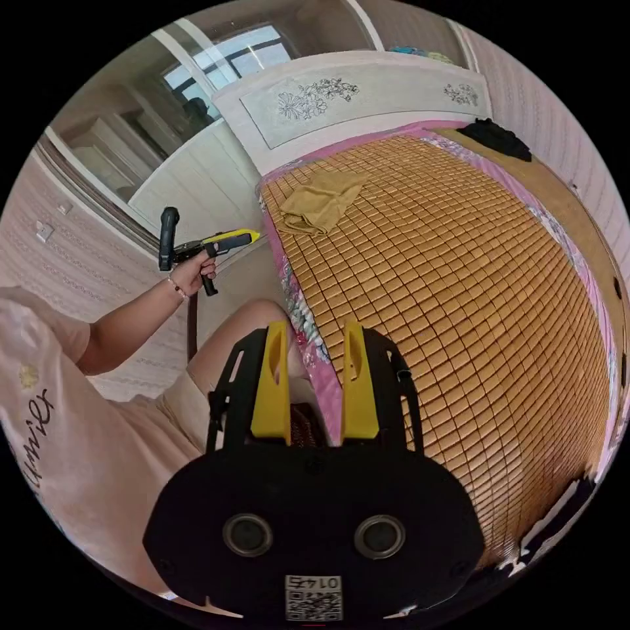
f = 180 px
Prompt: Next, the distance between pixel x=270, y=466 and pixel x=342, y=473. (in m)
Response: 0.021 meters

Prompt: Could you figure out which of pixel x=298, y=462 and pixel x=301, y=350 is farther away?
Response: Pixel x=301, y=350

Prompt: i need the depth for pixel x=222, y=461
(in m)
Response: 0.043 meters

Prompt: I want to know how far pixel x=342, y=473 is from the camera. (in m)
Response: 0.042 meters

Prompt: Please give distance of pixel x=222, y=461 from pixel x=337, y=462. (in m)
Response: 0.035 meters

